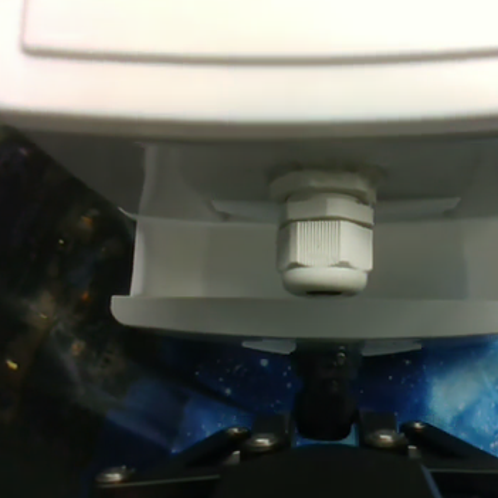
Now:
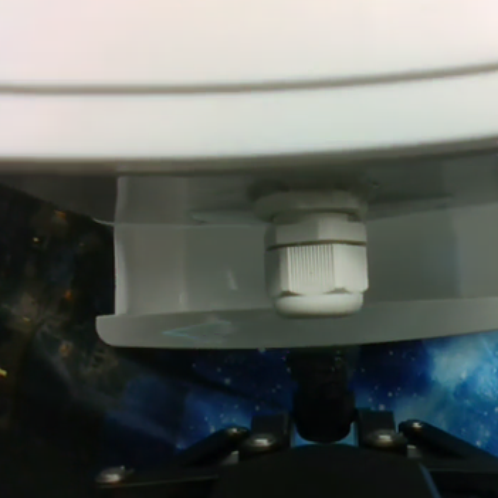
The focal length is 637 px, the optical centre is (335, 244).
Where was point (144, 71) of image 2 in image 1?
[164, 48]
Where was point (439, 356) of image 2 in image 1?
[438, 385]
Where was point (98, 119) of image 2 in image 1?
[119, 87]
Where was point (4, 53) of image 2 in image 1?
[45, 25]
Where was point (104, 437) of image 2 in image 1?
[102, 438]
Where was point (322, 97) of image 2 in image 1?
[321, 81]
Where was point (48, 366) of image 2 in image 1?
[57, 363]
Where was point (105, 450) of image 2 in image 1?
[101, 451]
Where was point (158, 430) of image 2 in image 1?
[154, 436]
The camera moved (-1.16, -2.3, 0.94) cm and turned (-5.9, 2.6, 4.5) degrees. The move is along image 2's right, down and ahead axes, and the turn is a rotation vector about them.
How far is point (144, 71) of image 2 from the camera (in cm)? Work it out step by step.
Same point in image 1: (164, 48)
Lens distortion: small
With the camera's turn undone = (164, 48) rotated by (5.9, -2.6, -4.5) degrees = (107, -14)
Parallax in y = -14 - 71 = -85 px
Pixels from centre = -14 - 244 = -258 px
Depth = (focal length * move down - pixels from centre * move ahead) / parallax = (637 * (-2.3) - (-258) * 0.94) / (-85) = (-1465.1 - (-242.52)) / (-85) = -1222.58 / (-85) = 14.4 cm
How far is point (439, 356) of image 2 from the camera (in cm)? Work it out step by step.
Same point in image 1: (438, 385)
Lens distortion: small
With the camera's turn undone = (438, 385) rotated by (5.9, -2.6, -4.5) degrees = (415, 310)
Parallax in y = 310 - 356 = -46 px
Pixels from centre = 310 - 244 = 66 px
Depth = (focal length * move down - pixels from centre * move ahead) / parallax = (637 * (-2.3) - 66 * 0.94) / (-46) = (-1465.1 - 62.04) / (-46) = -1527.14 / (-46) = 33.2 cm
